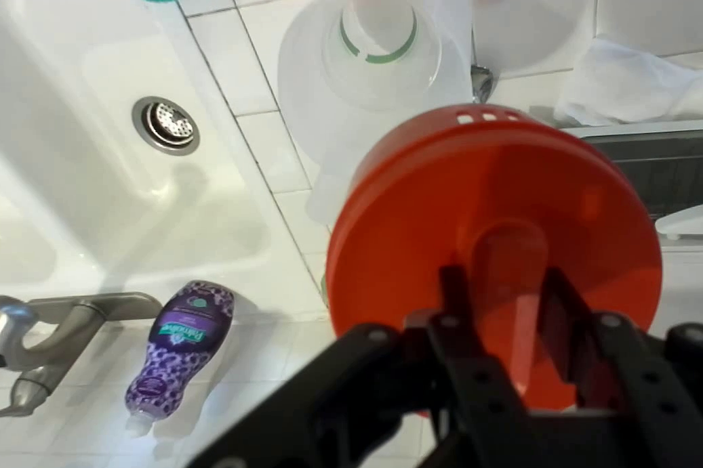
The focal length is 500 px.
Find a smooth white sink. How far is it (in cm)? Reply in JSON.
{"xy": [209, 223], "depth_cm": 86.6}
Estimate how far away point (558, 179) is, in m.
0.153
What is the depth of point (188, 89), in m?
0.790
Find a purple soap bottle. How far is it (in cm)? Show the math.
Location: (179, 349)
Opposite edges: (128, 422), (219, 285)
Apparent span = √((219 − 128)² + (422 − 285)²) = 164 px
Actual span ≈ 22.6 cm
Depth = focal length × actual span / apparent span = 500 × 22.6 / 164 = 68.9 cm
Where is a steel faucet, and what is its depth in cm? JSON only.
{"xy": [76, 331], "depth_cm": 81.3}
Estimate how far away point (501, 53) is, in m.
0.488
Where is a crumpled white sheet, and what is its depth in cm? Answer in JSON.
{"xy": [656, 88], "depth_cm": 48.6}
